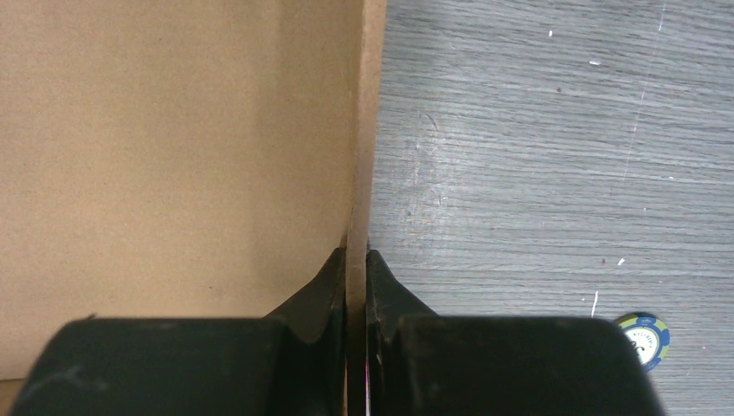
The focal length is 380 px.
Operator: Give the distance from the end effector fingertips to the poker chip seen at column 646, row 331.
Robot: Roughly 15.5 centimeters.
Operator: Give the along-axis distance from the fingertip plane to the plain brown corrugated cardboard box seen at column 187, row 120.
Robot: 2.4 centimeters forward.
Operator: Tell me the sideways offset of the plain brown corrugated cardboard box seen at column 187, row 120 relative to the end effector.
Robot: I'd say 5.7 centimeters to the left.
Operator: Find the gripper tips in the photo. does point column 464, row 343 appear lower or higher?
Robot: In the photo, point column 464, row 343 appears lower than the gripper tips.
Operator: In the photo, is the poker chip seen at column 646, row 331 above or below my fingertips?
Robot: In the photo, the poker chip seen at column 646, row 331 is below the fingertips.
